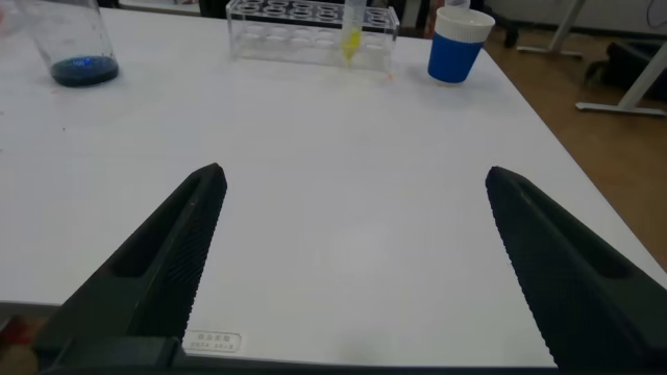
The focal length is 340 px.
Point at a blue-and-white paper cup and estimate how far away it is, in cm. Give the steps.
Pixel: (464, 25)
Endpoints: (433, 41), (479, 49)
Size in pixels = √((479 − 433)² + (49 − 41)²) = 47 px
Physical size ≈ 6.2 cm
Distance from the camera = focal length × physical size ÷ size in pixels = 340 × 6.2 ÷ 47 = 44.9 cm
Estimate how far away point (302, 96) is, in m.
0.439
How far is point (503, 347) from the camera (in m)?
0.221
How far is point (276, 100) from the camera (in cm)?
42.5
